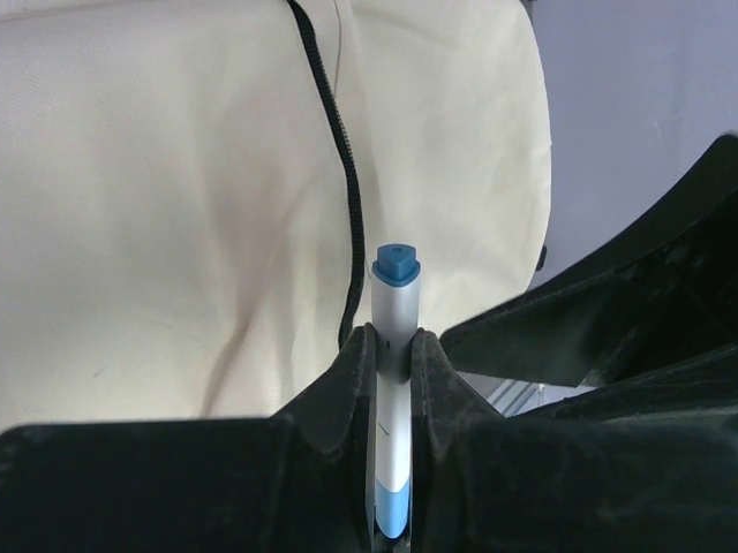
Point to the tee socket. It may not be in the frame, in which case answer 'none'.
none
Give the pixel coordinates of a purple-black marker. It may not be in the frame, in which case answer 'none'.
none
What's the distance to the spot at (728, 65) from the camera position? Reply in plain English.
About 46.8 cm.
Is distance camera to the spot at (250, 260) smaller than 10 cm?
No
is there a white marker here
Yes
